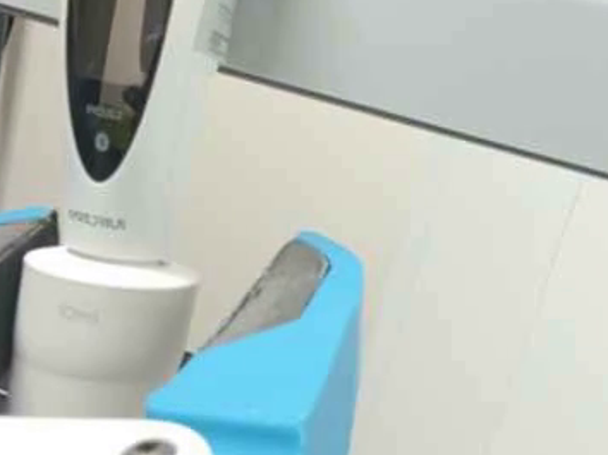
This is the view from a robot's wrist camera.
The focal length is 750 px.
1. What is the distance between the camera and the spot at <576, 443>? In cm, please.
27.7 centimeters
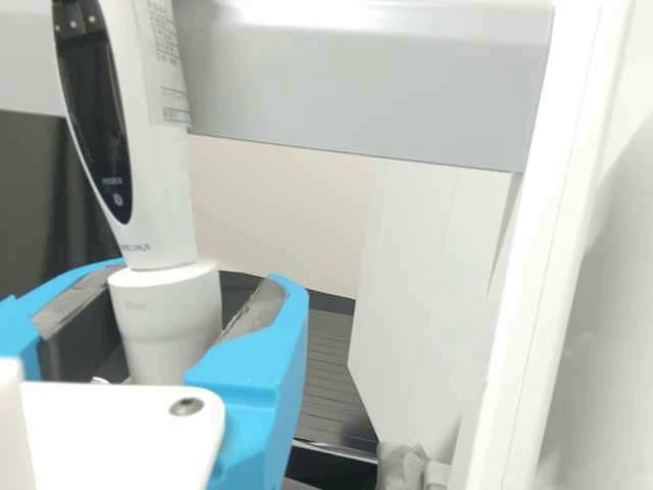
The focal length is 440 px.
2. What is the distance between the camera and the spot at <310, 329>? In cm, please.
65.2 centimeters
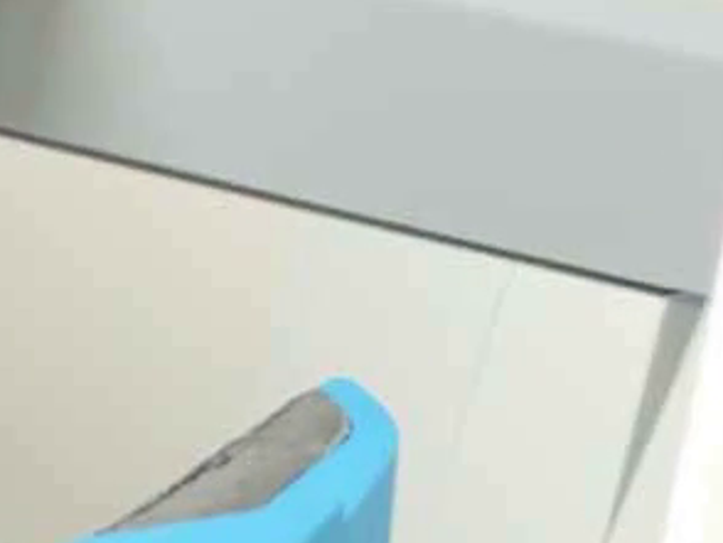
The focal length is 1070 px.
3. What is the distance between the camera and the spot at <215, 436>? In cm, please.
102.0 centimeters
